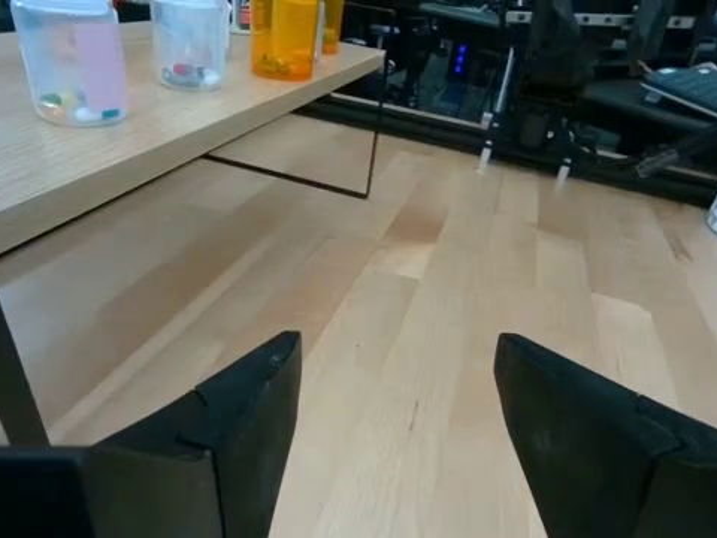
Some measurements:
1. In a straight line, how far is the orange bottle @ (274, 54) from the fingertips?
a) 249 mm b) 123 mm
a) 249 mm
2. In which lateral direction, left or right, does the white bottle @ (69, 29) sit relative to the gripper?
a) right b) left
b) left
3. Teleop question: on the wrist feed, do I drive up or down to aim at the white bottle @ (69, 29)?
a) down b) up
b) up
